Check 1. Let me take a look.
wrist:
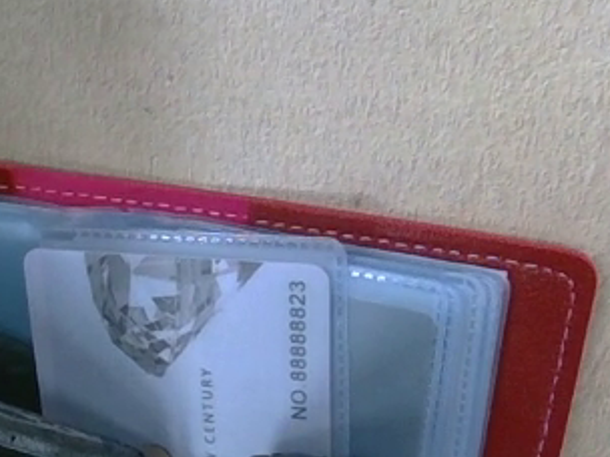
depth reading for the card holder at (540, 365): 14.3 centimetres
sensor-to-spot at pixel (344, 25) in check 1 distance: 14.0 centimetres
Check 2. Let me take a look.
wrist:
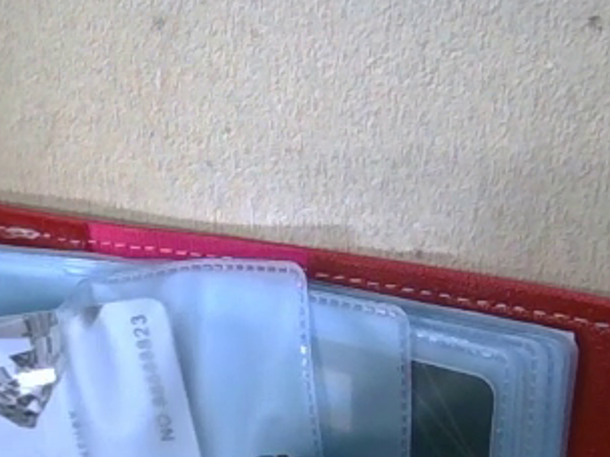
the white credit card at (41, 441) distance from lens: 15.9 centimetres
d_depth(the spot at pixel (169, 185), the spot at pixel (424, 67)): 2.6 centimetres
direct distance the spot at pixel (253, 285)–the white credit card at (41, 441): 5.4 centimetres
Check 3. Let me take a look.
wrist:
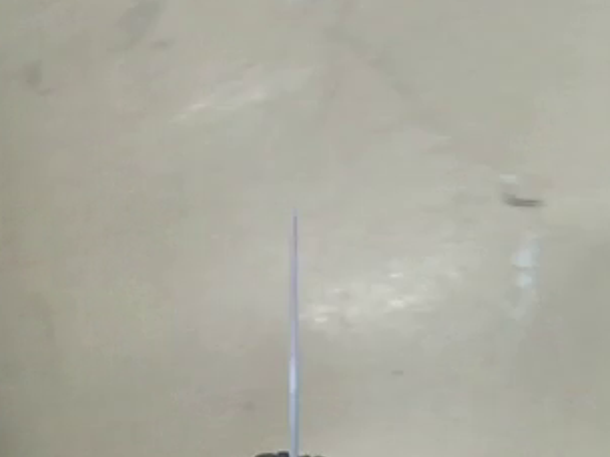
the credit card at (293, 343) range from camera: 33.7 centimetres
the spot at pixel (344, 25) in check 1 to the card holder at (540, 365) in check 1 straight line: 6.3 centimetres
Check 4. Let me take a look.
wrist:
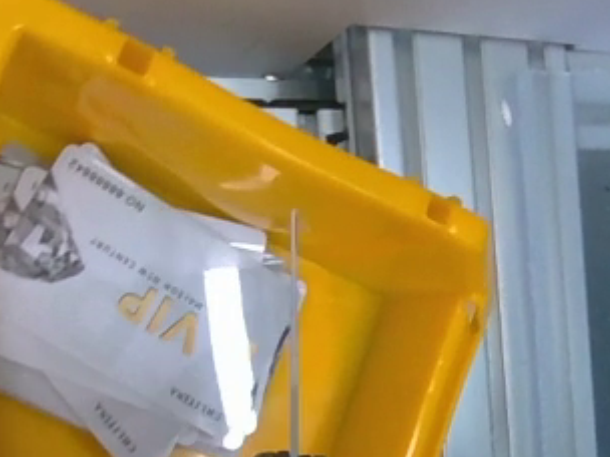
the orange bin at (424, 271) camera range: 27.0 centimetres
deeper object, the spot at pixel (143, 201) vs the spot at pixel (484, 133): the spot at pixel (484, 133)
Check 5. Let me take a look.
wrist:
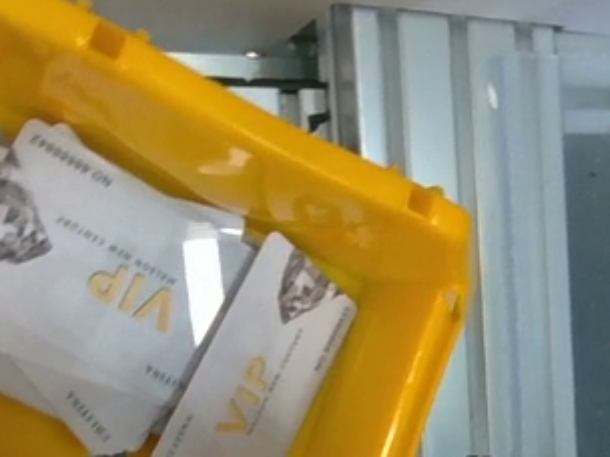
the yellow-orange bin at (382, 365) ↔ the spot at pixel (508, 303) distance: 7.7 centimetres
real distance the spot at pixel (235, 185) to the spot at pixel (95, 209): 4.2 centimetres
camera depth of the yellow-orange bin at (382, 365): 27.7 centimetres
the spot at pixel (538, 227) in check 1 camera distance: 13.9 centimetres
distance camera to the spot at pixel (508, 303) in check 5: 33.1 centimetres
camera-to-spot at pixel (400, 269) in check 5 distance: 27.2 centimetres
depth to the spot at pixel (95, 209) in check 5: 25.4 centimetres
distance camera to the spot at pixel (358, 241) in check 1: 14.7 centimetres
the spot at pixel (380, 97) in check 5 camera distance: 31.4 centimetres
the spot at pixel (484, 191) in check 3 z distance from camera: 30.6 centimetres
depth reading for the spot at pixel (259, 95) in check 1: 14.6 centimetres
